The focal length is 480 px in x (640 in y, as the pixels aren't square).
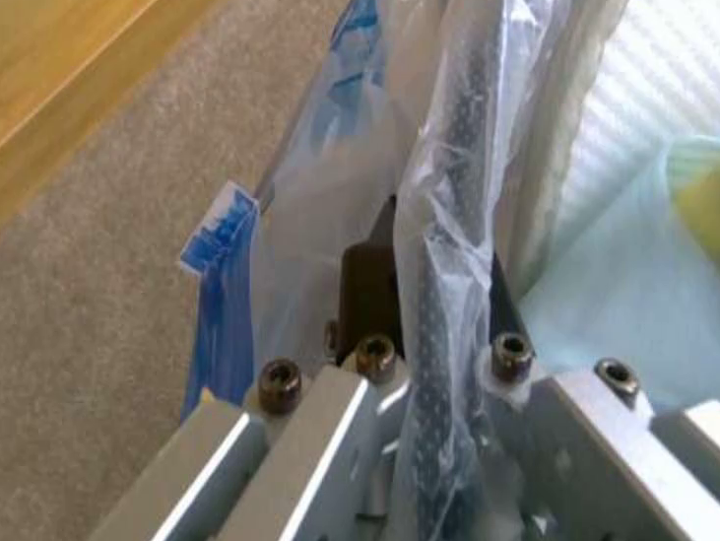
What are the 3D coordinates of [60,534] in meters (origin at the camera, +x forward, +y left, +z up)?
(0.382, 0.233, -0.154)

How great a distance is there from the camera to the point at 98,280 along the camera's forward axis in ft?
1.396

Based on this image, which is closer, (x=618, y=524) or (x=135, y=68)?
(x=618, y=524)

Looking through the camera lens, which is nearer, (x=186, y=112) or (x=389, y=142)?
(x=389, y=142)

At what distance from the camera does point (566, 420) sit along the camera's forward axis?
8.3 centimetres

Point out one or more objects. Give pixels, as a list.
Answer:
- crinkly clear liner bag [448,208]
- pale blue mask [606,306]
- white slipper [686,50]

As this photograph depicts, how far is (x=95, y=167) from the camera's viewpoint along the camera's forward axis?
0.442 m

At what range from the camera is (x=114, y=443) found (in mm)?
406

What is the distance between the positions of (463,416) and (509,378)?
0.011 metres

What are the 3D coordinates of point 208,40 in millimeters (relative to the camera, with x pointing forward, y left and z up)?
(508, 163, 185)

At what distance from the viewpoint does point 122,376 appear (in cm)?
41.8

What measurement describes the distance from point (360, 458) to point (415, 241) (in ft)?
0.131

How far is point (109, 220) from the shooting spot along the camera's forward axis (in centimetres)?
43.8

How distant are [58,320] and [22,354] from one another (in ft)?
0.104

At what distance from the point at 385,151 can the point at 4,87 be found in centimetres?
34.6

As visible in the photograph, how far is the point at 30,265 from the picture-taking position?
409 millimetres

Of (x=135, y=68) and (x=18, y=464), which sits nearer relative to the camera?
(x=18, y=464)

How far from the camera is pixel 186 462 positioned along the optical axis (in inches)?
3.02
